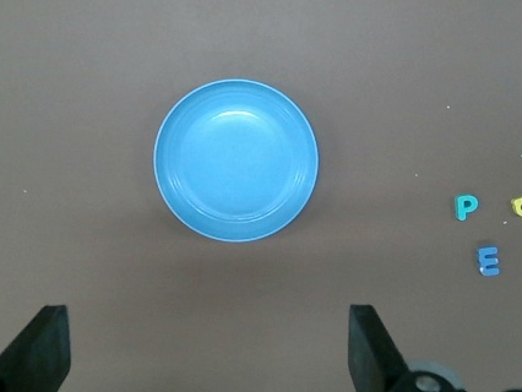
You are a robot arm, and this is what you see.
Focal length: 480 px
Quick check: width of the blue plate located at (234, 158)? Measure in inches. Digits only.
7.8
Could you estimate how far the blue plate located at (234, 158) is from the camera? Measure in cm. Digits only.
58.8
